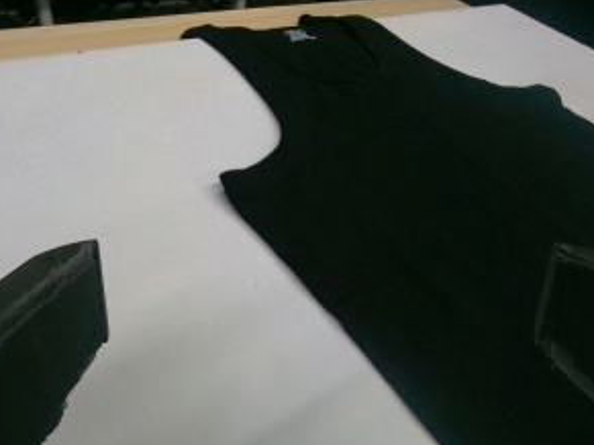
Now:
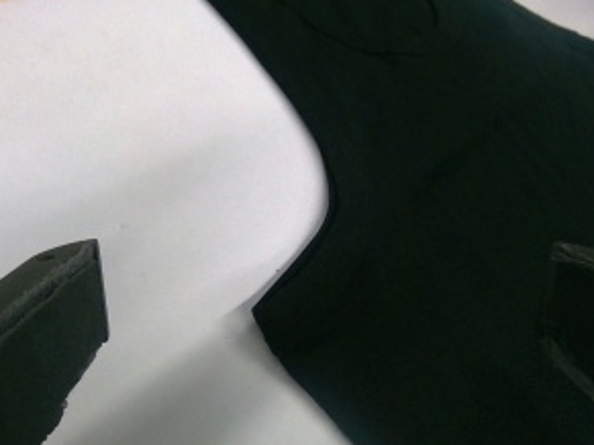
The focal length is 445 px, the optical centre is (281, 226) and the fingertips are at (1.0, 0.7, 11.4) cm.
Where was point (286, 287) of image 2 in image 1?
[244, 171]
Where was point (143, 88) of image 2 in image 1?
[173, 88]
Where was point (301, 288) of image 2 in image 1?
[253, 173]
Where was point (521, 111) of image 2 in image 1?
[431, 117]
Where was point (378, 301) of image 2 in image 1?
[303, 188]
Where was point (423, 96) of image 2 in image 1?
[357, 103]
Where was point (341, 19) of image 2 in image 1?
[307, 65]
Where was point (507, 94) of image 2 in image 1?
[421, 108]
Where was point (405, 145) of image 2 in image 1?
[337, 123]
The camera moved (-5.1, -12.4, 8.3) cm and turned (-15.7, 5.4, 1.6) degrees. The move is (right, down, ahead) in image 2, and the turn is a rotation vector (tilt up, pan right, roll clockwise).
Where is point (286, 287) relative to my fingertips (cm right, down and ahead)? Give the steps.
Same point in image 1: (244, 171)
Lens distortion: small
With the camera's turn undone = (244, 171) rotated by (15.7, -5.4, -1.6) degrees = (193, 40)
Disparity in y = 40 - 287 = -247 px
Pixels from centre = 40 - 226 = -186 px
Depth = (focal length · move down - pixels from centre · move ahead) / disparity = (445 · (-12.4) - (-186) · 8.3) / (-247) = (-5518 - (-1543.8)) / (-247) = -3974.2 / (-247) = 16.1 cm
Right of the camera = (x - centre x) · depth / focal length = (286 - 281) · 16.1 / 445 = 0.2 cm
Down from the camera = (y - centre y) · depth / focal length = (287 - 226) · 16.1 / 445 = 2.2 cm
From the fingertips = (right, down, depth) - fingertips = (0.2, 2.2, 16.1) - (1.0, 0.7, 11.4) = (-0.8, 1.5, 4.7) cm
Between the fingers? no
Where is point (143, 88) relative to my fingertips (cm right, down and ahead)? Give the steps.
Same point in image 1: (173, 88)
Lens distortion: small
With the camera's turn undone = (173, 88) rotated by (15.7, -5.4, -1.6) degrees = (102, -65)
Disparity in y = -65 - 88 = -153 px
Pixels from centre = -65 - 226 = -291 px
Depth = (focal length · move down - pixels from centre · move ahead) / disparity = (445 · (-12.4) - (-291) · 8.3) / (-153) = (-5518 - (-2415.3)) / (-153) = -3102.7 / (-153) = 20.3 cm
Right of the camera = (x - centre x) · depth / focal length = (143 - 281) · 20.3 / 445 = -6.3 cm
Down from the camera = (y - centre y) · depth / focal length = (88 - 226) · 20.3 / 445 = -6.3 cm
From the fingertips = (right, down, depth) - fingertips = (-6.3, -6.3, 20.3) - (1.0, 0.7, 11.4) = (-7.3, -7.0, 8.9) cm
Between the fingers? no
